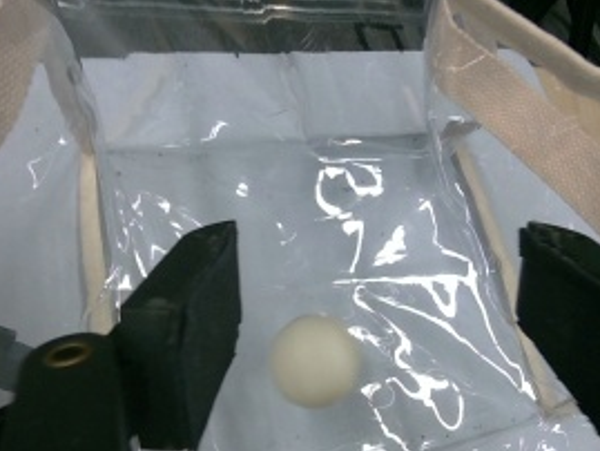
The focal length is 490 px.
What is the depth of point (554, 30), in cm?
137.5
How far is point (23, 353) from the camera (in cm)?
17.5
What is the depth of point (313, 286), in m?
0.283
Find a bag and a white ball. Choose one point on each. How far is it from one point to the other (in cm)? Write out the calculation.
Bag: pixel (335, 148), depth: about 32.3 cm
White ball: pixel (315, 356), depth: about 26.8 cm
Offset across the image: about 12.4 cm
Depth offset = 32.3 - 26.8 = 5.5 cm
Total distance = sqrt(offset across the image^2 + depth offset^2) = sqrt(12.4^2 + 5.5^2) = 13.6 cm
